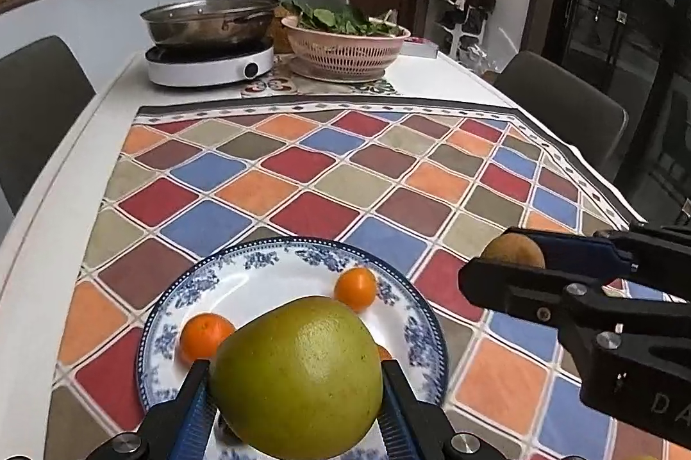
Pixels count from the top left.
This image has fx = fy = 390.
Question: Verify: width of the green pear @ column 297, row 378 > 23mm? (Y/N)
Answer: Y

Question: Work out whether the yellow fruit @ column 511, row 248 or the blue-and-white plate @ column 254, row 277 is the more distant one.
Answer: The farther one is the blue-and-white plate.

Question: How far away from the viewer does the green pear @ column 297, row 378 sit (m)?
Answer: Depth: 0.087m.

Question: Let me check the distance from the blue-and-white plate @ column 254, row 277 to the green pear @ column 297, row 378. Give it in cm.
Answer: 23.4cm or so.

